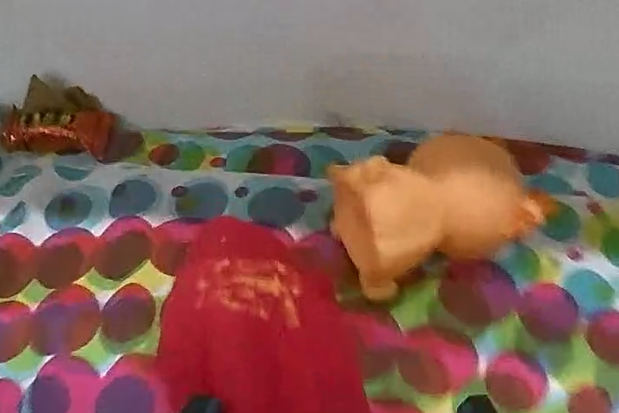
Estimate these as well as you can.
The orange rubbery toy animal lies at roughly 178 mm from the camera.
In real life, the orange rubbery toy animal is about 73 mm long.
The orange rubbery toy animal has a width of 43 mm.
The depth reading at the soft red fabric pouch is 127 mm.
